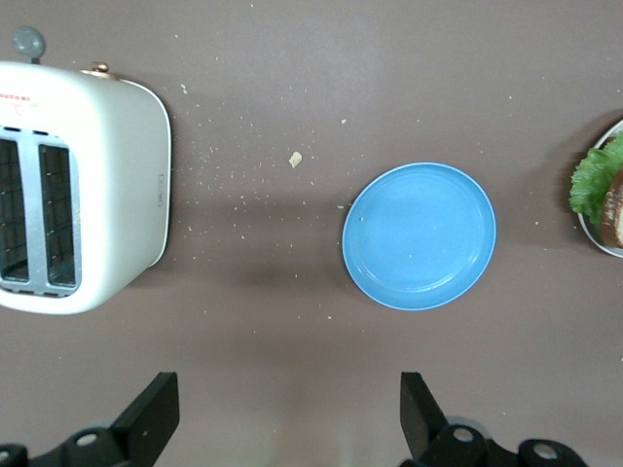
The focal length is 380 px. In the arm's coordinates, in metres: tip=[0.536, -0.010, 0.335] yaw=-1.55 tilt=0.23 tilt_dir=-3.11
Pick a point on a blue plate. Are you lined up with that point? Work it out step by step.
Blue plate: pixel (419, 238)
Where the gripper would land: (305, 204)
Error right in the picture ≈ 0.150 m
Error up in the picture ≈ -0.050 m
Picture right, in the arm's axes = (cos(yaw), sin(yaw)) = (cos(-1.55), sin(-1.55)) = (0.021, -1.000)
Picture up, in the arm's axes = (-sin(yaw), cos(yaw)) = (1.000, 0.021)
Move = error right * picture right + error up * picture up = 0.150 * (0.021, -1.000) + (-0.050) * (1.000, 0.021) = (-0.047, -0.151) m
Target = tip + move = (0.536, -0.010) + (-0.047, -0.151) = (0.489, -0.161) m
Distance to move = sqrt((-0.047)^2 + (-0.151)^2) = 0.158 m
Lined up (within 0.02 m)? 0.158 >= 0.02, so no
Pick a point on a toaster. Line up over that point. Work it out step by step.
Toaster: pixel (85, 135)
Where the gripper would land: (305, 204)
Error right in the picture ≈ -0.176 m
Error up in the picture ≈ 0.098 m
Picture right, in the arm's axes = (cos(yaw), sin(yaw)) = (cos(-1.55), sin(-1.55)) = (0.021, -1.000)
Picture up, in the arm's axes = (-sin(yaw), cos(yaw)) = (1.000, 0.021)
Move = error right * picture right + error up * picture up = -0.176 * (0.021, -1.000) + 0.098 * (1.000, 0.021) = (0.094, 0.178) m
Target = tip + move = (0.536, -0.010) + (0.094, 0.178) = (0.630, 0.168) m
Distance to move = sqrt(0.094^2 + 0.178^2) = 0.201 m
Lined up before moving (within 0.02 m)? 0.201 >= 0.02, so no
